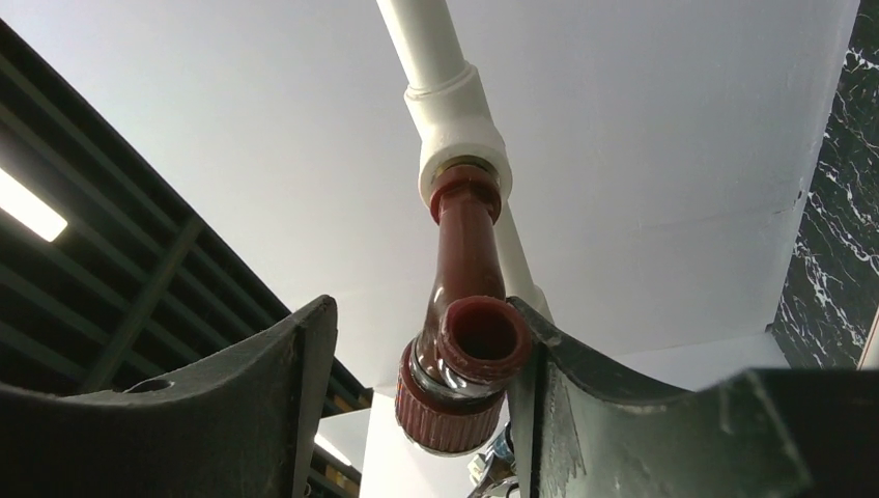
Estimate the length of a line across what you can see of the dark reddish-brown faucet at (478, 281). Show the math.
True size ≈ 9.1 cm
Endpoints: (448, 453), (496, 185)
Size in pixels = √((496 - 448)² + (453 - 185)²) = 272 px
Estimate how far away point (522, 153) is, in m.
0.669
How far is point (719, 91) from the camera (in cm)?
57.7
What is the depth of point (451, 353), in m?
0.090
